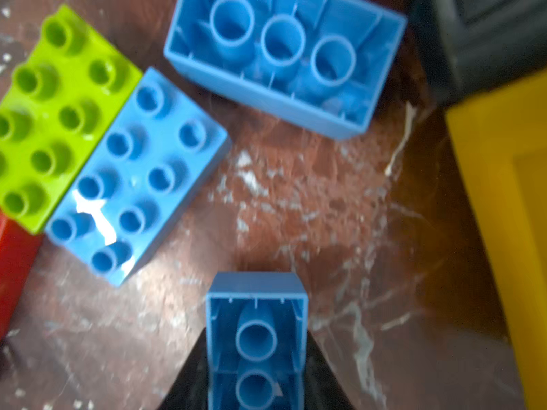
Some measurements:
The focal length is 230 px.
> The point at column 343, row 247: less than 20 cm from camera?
yes
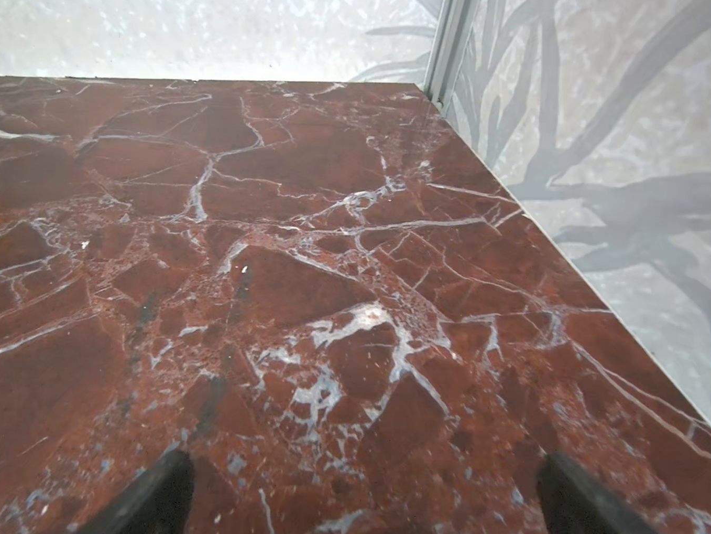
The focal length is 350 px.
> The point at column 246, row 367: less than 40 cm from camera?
yes
